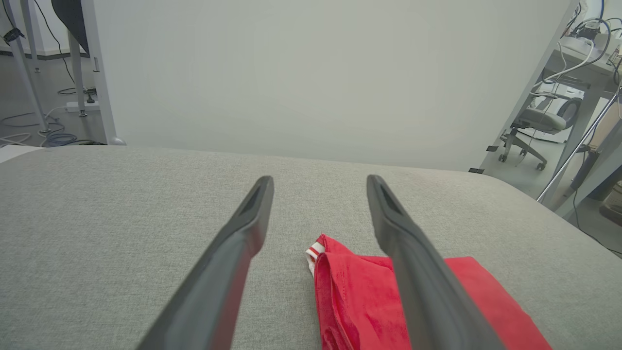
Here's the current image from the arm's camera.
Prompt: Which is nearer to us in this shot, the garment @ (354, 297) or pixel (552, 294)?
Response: The closer one is the garment @ (354, 297).

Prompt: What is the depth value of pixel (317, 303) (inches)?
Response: Roughly 8.2 in from the viewpoint.

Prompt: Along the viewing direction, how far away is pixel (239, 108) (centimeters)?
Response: I'd estimate 66.1 cm.

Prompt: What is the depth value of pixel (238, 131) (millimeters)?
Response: The camera is 696 mm from pixel (238, 131).

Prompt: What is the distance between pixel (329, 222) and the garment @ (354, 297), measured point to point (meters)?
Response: Estimated: 0.126 m.

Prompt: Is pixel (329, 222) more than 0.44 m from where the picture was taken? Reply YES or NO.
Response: NO

